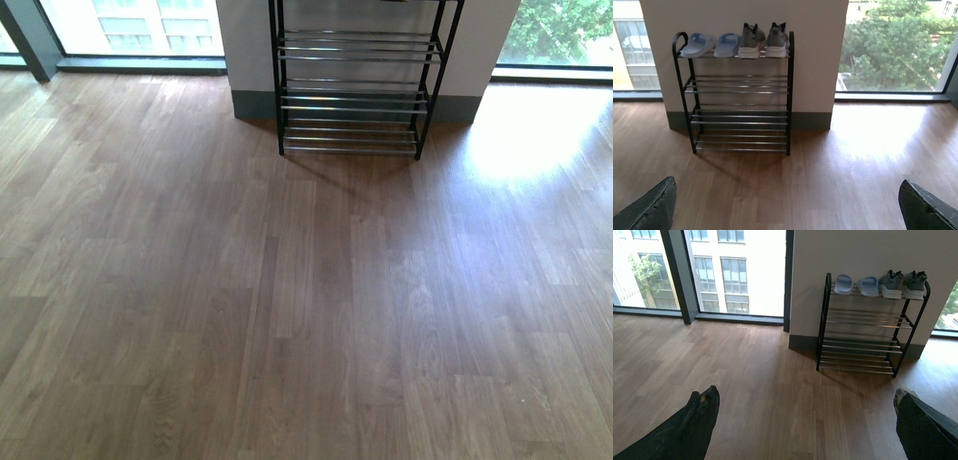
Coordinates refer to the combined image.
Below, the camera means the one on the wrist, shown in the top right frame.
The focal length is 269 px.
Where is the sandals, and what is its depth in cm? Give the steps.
Location: (712, 44)
Edge pixels: (687, 45), (715, 45)
Size in pixels = 715 − 687 = 28 px
Actual size ≈ 12.3 cm
Depth = focal length × actual size / size in pixels = 269 × 12.3 / 28 = 118.2 cm
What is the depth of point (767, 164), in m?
1.252
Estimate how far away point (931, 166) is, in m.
1.237
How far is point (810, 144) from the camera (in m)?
1.377
